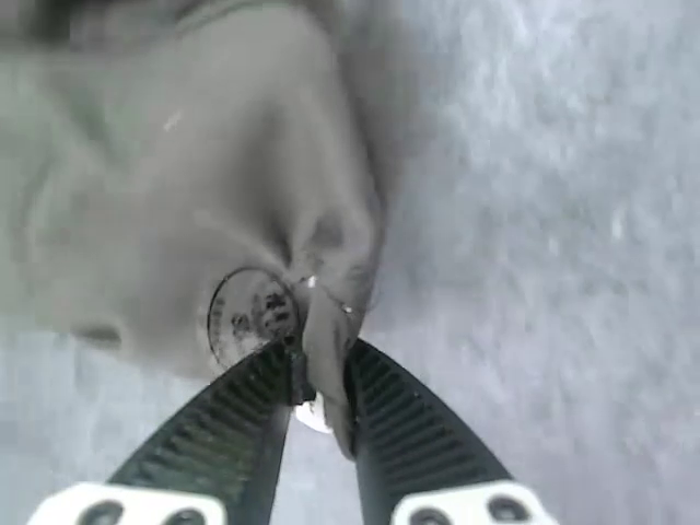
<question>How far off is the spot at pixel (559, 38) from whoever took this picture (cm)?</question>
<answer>Maybe 12.2 centimeters.</answer>
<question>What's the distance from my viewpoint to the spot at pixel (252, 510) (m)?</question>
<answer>The camera is 0.081 meters from the spot at pixel (252, 510).</answer>
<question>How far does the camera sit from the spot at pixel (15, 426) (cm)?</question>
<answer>Around 18.5 centimeters.</answer>
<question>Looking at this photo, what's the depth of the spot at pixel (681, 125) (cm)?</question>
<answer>Close to 13.0 centimeters.</answer>
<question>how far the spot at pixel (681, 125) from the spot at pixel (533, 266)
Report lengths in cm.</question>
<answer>They're about 5.3 centimeters apart.</answer>
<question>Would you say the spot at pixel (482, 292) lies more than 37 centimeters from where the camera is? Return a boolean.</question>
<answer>False</answer>
